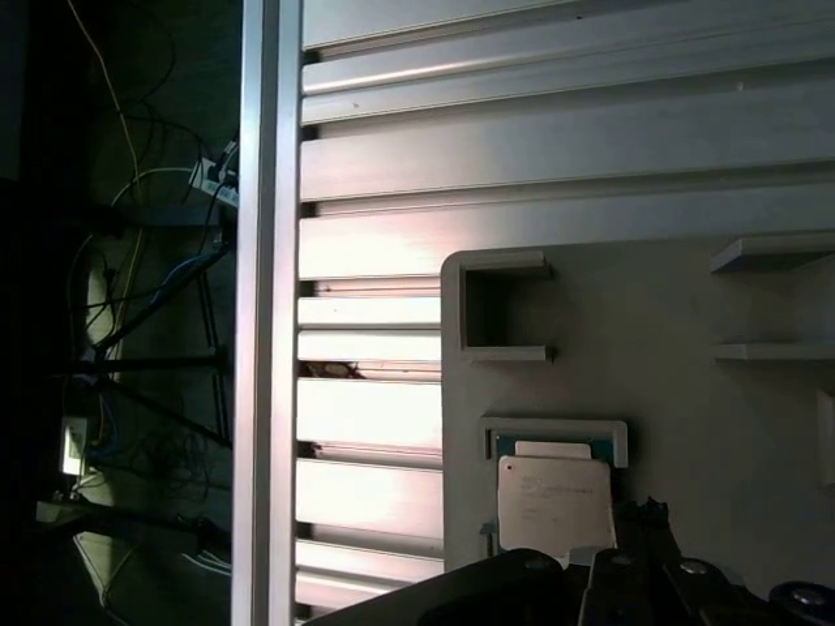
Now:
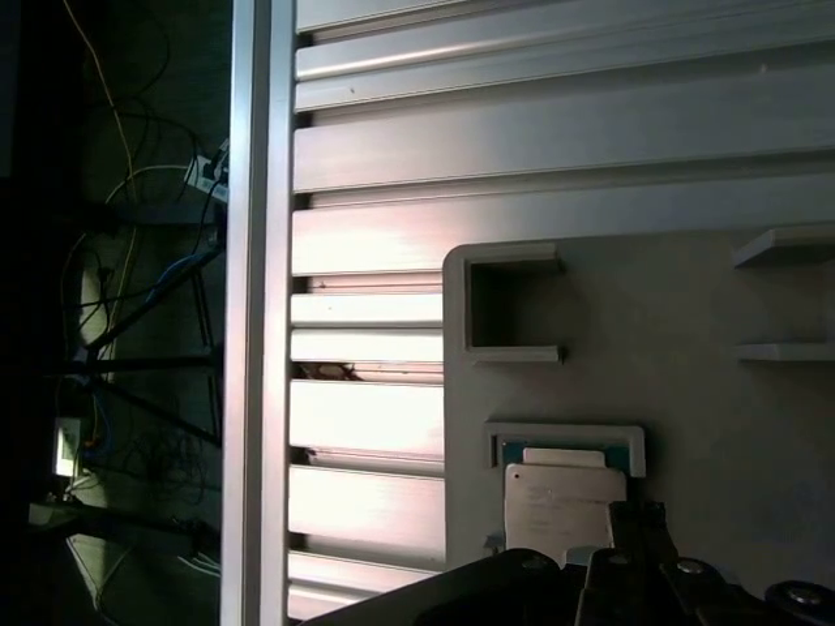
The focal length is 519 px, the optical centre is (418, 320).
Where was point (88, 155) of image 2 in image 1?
[94, 158]
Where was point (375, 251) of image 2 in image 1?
[377, 256]
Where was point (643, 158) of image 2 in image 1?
[629, 170]
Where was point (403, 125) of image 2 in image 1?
[404, 138]
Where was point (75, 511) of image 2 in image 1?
[82, 509]
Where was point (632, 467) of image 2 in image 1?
[615, 458]
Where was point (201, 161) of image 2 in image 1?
[206, 163]
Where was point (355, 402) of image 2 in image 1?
[359, 399]
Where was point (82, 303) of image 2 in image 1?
[89, 304]
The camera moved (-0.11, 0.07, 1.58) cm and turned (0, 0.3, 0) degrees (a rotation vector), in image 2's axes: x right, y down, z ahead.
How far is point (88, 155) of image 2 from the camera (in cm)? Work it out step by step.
In image 1: (94, 158)
Lens distortion: small
With the camera's turn undone = (94, 158) rotated by (0, -0.3, 0) degrees = (90, 157)
Shift in x = 90 - 88 = 2 px, too small to triangulate
Depth ≈ 141.7 cm
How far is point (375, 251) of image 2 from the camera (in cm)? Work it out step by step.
In image 1: (377, 256)
Lens distortion: small
With the camera's turn undone = (377, 256) rotated by (0, -0.3, 0) degrees = (374, 256)
Shift in y = 256 - 251 = 5 px, too small to triangulate
Depth ≈ 26.0 cm
